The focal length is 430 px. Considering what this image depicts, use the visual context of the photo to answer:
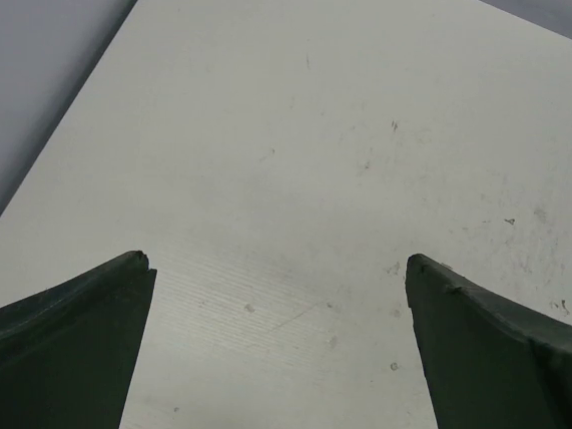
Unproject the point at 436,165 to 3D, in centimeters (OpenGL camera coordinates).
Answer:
(15.8, 5.1, -45.2)

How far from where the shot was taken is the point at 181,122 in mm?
425

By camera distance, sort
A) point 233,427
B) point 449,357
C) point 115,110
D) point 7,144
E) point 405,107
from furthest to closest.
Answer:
point 405,107 → point 115,110 → point 7,144 → point 233,427 → point 449,357

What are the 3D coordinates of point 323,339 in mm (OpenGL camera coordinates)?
(33, -109, -379)

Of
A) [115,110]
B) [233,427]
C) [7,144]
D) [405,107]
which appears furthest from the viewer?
[405,107]

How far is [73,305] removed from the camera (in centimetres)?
9.8

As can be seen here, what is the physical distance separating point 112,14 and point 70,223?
22.9 cm

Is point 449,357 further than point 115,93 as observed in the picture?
No

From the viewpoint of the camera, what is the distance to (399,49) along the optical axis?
1.623 feet

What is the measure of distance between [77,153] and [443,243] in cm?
35.8

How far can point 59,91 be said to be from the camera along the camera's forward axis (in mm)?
414

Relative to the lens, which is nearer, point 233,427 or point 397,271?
point 233,427

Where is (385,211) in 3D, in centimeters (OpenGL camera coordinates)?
(9.8, 0.2, -42.6)

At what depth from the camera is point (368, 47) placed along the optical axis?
0.489m

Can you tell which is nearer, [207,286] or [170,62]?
[207,286]

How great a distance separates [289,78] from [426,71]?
0.528ft

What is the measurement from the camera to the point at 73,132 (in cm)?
40.6

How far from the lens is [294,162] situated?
429mm

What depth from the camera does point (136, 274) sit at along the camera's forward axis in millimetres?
135

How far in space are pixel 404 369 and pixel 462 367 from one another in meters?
0.307

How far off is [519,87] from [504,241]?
0.196 meters

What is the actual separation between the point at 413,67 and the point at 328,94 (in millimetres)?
111

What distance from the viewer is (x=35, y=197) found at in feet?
1.252
